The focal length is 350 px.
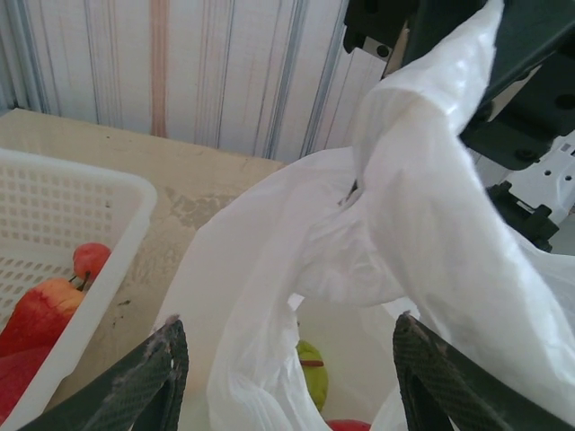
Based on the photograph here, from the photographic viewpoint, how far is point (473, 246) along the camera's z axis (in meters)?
0.069

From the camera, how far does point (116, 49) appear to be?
606mm

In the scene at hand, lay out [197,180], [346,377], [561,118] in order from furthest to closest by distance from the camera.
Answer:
[197,180] > [346,377] > [561,118]

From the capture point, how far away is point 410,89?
0.240 ft

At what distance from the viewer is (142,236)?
0.963 ft

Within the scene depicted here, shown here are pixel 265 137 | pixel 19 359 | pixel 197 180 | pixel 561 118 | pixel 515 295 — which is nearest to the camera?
pixel 515 295

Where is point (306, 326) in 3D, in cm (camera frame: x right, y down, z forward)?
(2.5, 12.3, 38.0)

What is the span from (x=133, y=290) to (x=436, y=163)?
1.195ft

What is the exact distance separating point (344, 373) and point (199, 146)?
46.0cm

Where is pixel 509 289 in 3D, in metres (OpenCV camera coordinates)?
(0.043, 0.015, 0.067)

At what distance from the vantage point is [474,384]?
6.2cm

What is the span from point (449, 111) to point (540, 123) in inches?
3.65

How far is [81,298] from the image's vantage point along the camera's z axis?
293 mm

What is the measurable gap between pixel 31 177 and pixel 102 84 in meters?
0.373

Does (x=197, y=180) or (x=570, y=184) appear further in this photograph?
(x=197, y=180)

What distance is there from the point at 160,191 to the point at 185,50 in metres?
0.269

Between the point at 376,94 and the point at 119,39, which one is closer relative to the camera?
the point at 376,94

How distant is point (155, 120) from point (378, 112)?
0.678 meters

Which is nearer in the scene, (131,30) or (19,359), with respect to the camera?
(19,359)

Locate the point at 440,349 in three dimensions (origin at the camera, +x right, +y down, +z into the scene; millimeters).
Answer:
(33, 29, 73)

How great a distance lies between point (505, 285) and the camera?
6.7 centimetres

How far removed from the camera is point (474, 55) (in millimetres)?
80

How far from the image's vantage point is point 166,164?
1.875 feet
